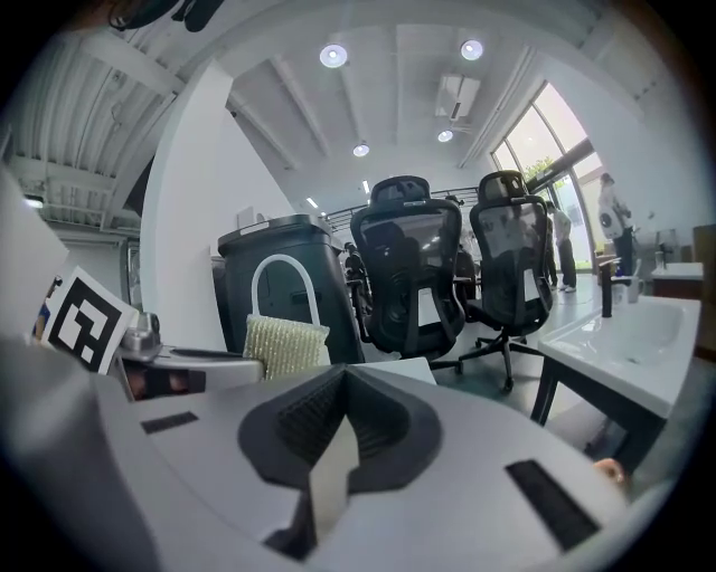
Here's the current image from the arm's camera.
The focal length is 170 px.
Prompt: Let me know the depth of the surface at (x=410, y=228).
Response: 0.66 metres

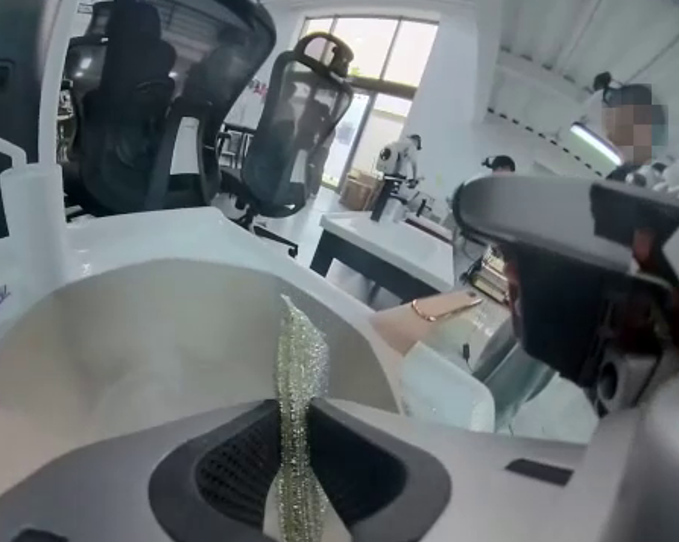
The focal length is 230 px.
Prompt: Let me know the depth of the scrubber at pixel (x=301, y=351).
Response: 0.10 metres

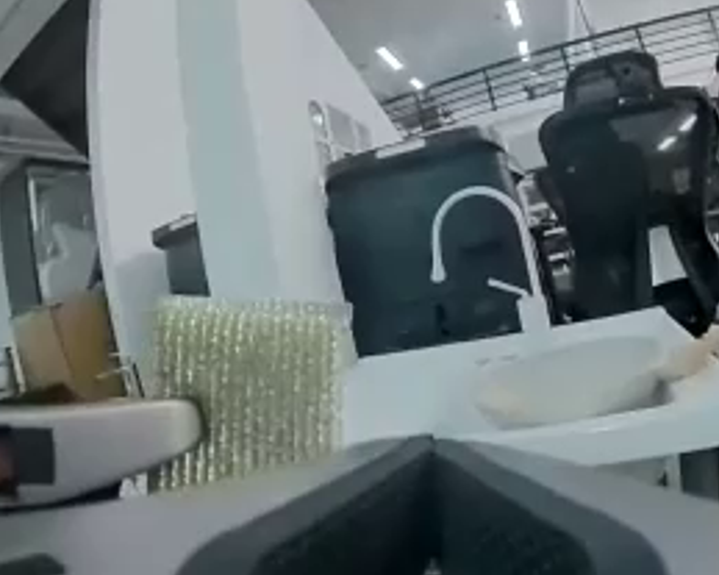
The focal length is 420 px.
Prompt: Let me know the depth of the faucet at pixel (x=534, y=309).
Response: 0.75 metres

